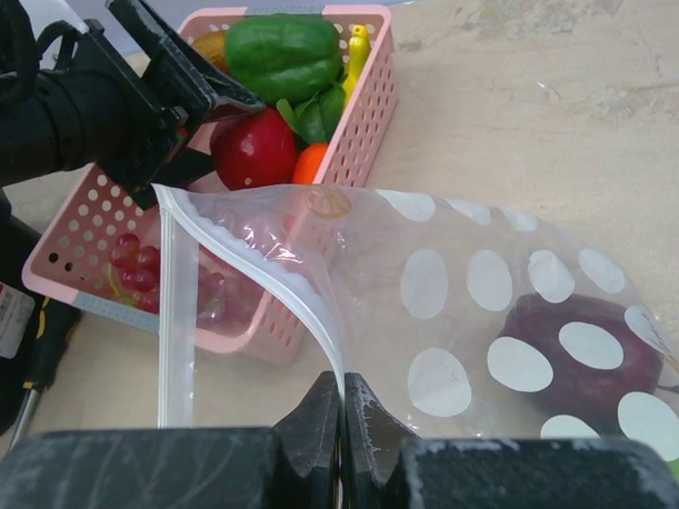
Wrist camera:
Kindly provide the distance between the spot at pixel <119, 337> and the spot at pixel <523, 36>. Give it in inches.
17.7 in
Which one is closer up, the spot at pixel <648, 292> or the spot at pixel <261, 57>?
the spot at pixel <648, 292>
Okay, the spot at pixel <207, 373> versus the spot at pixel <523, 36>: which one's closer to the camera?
the spot at pixel <207, 373>
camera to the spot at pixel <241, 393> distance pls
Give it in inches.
14.0 in
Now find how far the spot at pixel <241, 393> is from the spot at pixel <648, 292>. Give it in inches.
11.4 in
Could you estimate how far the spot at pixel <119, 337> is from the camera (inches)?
16.3 in
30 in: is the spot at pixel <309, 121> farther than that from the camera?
no
